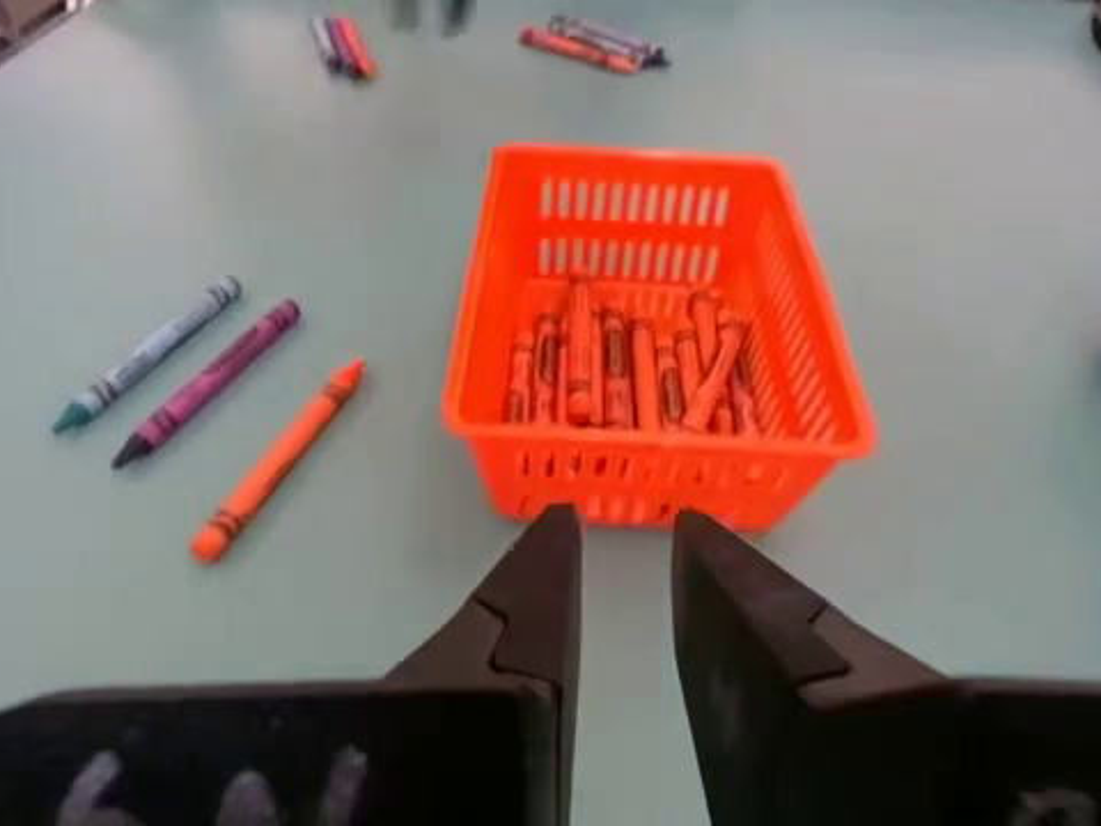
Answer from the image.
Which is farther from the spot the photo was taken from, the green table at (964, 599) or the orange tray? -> the orange tray
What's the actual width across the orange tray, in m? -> 0.114 m
